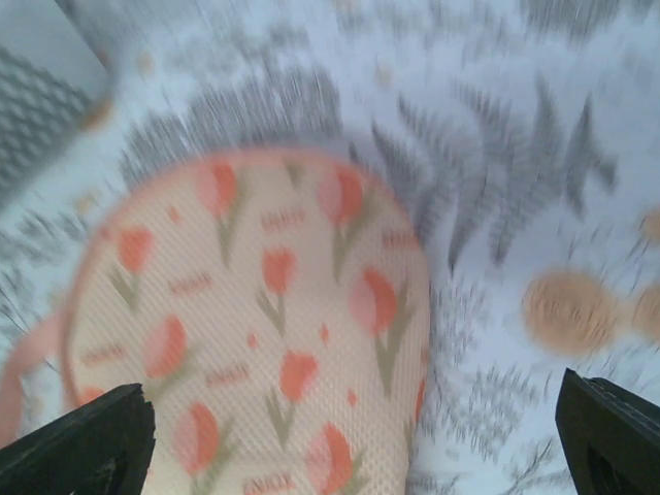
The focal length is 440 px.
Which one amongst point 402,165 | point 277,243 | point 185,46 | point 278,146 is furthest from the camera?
point 185,46

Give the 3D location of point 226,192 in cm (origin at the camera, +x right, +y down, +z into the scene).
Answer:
(-5.1, -2.7, 22.4)

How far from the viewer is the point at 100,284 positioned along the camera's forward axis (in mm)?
230

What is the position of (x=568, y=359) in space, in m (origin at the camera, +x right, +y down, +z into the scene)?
(0.107, 0.050, 0.191)

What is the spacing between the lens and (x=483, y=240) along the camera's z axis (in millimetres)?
215

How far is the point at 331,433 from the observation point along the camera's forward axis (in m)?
0.193

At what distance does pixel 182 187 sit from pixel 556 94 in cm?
19.6

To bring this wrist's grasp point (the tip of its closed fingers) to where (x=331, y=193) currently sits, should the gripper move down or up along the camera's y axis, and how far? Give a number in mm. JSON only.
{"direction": "up", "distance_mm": 61}

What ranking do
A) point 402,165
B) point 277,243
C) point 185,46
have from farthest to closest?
1. point 185,46
2. point 402,165
3. point 277,243

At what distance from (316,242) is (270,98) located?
114mm

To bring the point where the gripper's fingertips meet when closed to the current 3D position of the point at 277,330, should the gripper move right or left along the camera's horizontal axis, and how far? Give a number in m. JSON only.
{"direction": "left", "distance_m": 0.032}

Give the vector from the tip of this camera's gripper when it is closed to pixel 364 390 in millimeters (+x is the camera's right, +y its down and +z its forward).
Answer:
(8, 28, 99)

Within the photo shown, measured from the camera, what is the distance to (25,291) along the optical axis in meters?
0.303

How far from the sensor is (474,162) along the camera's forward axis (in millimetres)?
225

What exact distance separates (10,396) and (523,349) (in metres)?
0.307

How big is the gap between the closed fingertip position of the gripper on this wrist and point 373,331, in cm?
10.2

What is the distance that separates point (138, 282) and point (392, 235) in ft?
0.426

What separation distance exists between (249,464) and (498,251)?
6.03 inches

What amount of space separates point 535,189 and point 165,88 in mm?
243

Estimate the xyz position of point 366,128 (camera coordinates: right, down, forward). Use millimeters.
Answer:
(21, -67, 249)

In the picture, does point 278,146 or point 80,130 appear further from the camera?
point 80,130

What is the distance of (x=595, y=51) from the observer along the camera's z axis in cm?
21.7

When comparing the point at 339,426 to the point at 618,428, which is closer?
the point at 618,428

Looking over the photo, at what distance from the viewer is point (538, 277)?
203mm

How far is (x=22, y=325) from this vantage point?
29.7 cm

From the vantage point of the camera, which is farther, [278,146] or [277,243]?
[278,146]

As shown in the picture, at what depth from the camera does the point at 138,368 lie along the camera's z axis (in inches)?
8.75
